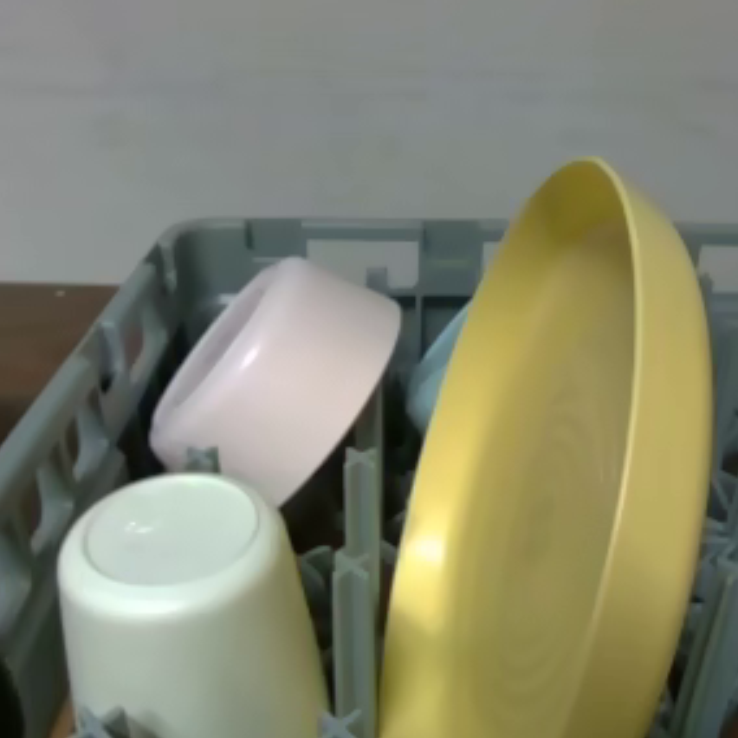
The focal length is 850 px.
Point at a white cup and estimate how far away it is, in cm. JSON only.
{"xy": [185, 614], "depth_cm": 19.3}
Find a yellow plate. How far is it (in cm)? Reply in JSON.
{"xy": [557, 502], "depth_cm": 24.5}
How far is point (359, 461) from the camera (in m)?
0.273
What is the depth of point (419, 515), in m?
0.311
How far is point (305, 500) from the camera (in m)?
0.348
